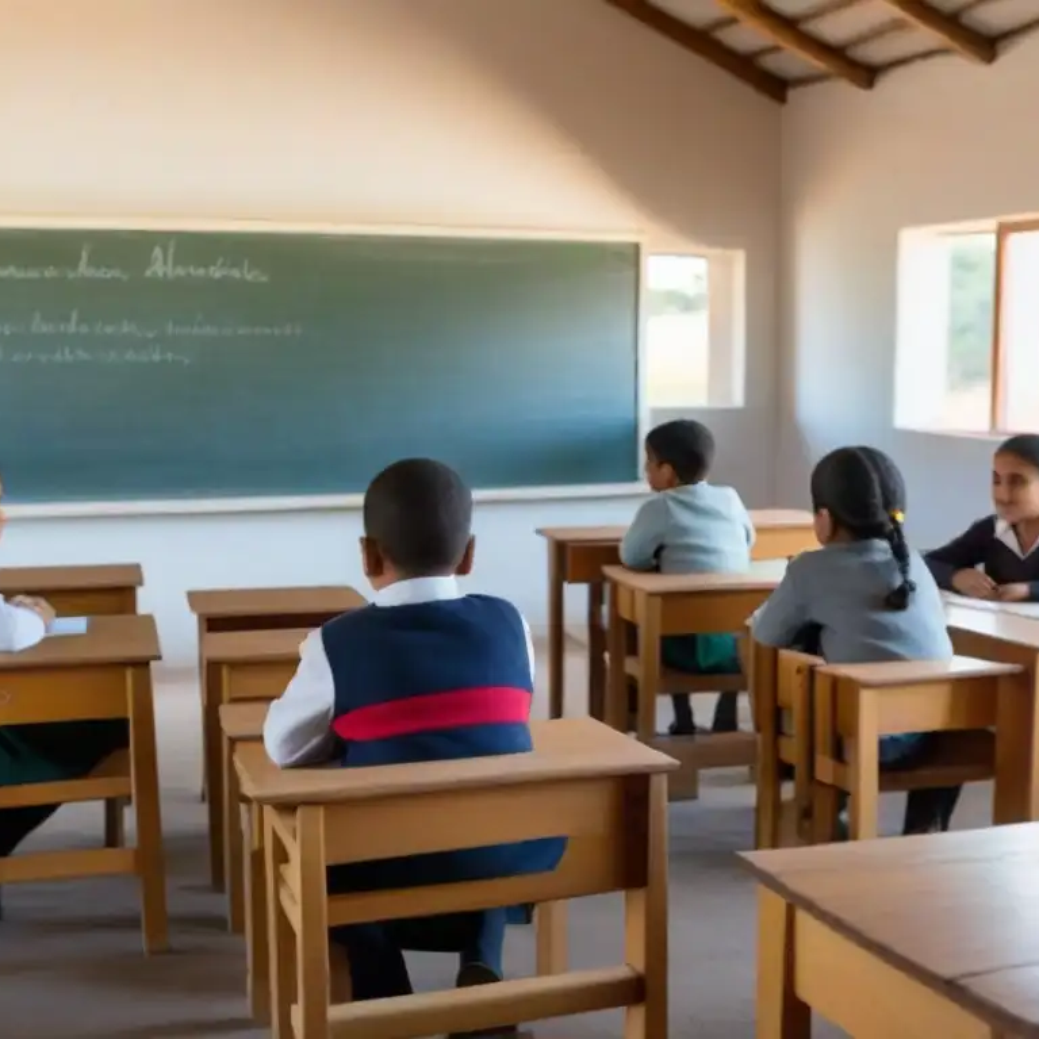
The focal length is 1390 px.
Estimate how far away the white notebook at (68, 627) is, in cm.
321.9
